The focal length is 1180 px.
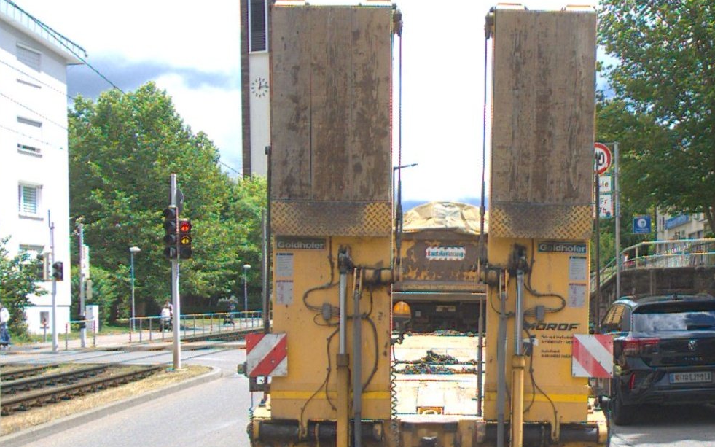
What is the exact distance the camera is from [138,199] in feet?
213

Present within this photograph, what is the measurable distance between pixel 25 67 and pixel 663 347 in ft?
144

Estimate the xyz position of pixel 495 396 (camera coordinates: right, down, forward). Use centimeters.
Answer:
(96, 114, 809)

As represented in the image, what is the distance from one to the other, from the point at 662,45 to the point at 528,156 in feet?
72.7

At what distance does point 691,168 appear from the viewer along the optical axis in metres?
24.4

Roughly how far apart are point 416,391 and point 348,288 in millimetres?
1332

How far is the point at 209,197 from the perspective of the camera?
6821 cm

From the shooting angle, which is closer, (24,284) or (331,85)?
(331,85)

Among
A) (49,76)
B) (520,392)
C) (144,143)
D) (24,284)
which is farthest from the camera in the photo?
(144,143)

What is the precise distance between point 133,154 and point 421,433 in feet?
197

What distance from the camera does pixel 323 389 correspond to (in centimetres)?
828

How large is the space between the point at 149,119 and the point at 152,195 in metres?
4.11

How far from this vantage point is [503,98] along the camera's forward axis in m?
8.12

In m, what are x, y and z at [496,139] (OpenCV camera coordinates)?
(0.96, -0.55, 8.11)

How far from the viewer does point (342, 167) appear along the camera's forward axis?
322 inches

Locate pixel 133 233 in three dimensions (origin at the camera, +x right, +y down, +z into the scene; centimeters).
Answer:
(-1209, 55, 6504)

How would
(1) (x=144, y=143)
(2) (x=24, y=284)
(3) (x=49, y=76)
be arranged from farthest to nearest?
1. (1) (x=144, y=143)
2. (3) (x=49, y=76)
3. (2) (x=24, y=284)

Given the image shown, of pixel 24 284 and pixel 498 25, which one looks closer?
pixel 498 25

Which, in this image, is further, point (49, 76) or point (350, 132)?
point (49, 76)

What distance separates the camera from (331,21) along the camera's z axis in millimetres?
8182

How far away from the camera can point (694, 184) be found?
24.2 m

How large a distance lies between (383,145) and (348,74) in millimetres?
523

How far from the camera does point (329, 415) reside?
8228 millimetres
